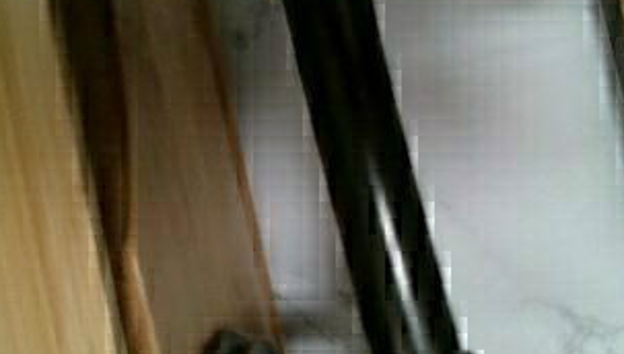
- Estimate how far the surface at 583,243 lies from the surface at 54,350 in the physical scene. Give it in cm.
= 17.8
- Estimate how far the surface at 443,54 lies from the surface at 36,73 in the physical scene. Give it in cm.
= 15.4
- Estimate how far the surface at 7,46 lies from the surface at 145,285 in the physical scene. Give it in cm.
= 5.0
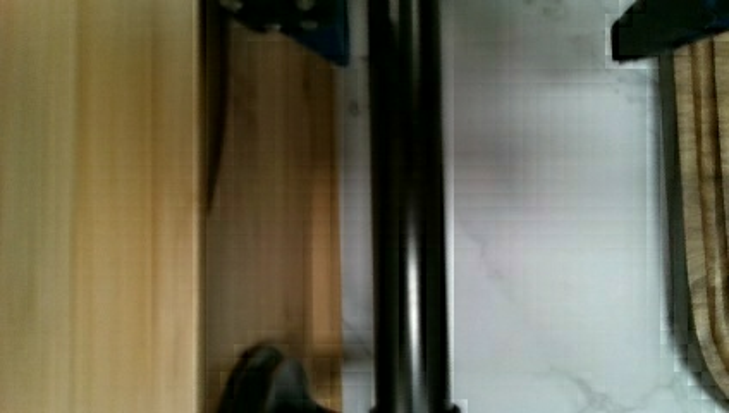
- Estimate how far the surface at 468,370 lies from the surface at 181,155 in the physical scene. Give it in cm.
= 16.1
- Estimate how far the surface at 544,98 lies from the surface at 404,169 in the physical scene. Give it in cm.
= 10.9
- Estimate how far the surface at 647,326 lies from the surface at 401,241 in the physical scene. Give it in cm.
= 12.8
